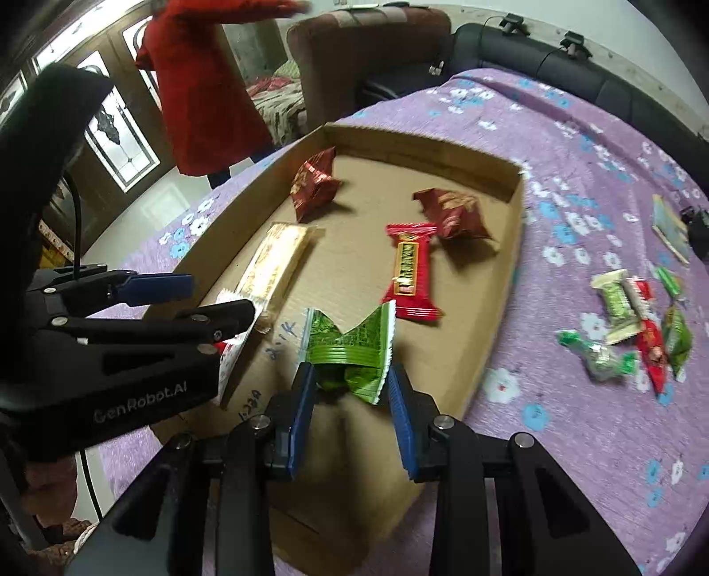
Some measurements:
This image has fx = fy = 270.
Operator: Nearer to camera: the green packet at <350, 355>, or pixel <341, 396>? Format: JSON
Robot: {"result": "green packet at <350, 355>"}
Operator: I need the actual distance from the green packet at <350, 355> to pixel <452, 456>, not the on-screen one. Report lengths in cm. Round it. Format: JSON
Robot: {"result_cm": 6}
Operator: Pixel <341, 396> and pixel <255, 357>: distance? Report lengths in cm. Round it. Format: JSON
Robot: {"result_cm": 6}
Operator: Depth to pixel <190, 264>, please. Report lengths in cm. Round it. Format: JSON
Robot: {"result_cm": 19}
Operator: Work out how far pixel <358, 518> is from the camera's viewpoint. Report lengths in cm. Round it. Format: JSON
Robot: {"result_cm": 11}
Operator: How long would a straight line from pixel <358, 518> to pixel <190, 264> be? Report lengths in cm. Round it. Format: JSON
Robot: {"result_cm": 21}
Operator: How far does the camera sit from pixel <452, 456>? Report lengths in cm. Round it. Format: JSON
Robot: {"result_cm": 6}
